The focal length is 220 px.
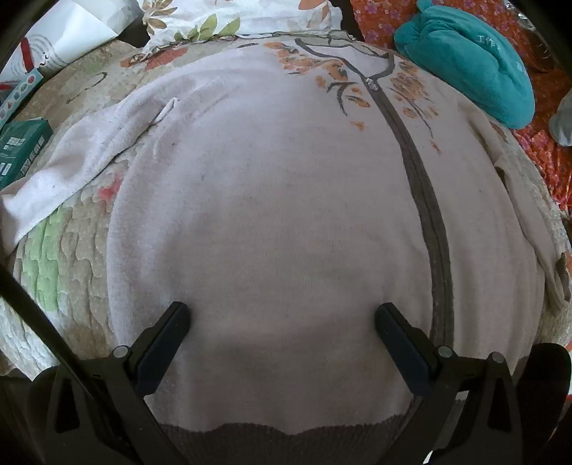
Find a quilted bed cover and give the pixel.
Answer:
[82,272]

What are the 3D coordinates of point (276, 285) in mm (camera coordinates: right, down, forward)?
(-3, 22, 103)

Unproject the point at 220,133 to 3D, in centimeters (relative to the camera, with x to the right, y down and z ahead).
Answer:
(-4.7, -8.0, 14.8)

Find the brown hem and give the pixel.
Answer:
[250, 436]

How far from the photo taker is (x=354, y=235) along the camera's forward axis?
11.5 centimetres

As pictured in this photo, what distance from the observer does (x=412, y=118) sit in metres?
0.172

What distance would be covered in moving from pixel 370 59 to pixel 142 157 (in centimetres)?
34.8

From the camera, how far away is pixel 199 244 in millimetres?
110

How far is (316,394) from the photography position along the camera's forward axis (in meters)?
0.082

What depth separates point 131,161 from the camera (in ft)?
0.476

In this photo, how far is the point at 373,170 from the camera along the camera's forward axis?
0.136 metres

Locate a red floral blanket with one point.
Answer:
(543, 107)

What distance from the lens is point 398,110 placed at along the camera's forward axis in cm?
17.5

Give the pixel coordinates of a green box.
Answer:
(21, 150)

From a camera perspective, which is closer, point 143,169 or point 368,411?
point 368,411

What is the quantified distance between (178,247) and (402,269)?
0.403 ft

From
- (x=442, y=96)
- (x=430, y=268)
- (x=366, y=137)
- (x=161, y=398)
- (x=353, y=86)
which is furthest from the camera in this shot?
(x=442, y=96)

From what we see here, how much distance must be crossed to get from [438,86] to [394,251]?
1.246 feet

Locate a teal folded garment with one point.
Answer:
(472,61)

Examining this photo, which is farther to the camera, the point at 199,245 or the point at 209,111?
the point at 209,111

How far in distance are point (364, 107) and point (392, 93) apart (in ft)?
0.231

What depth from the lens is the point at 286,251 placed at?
110mm
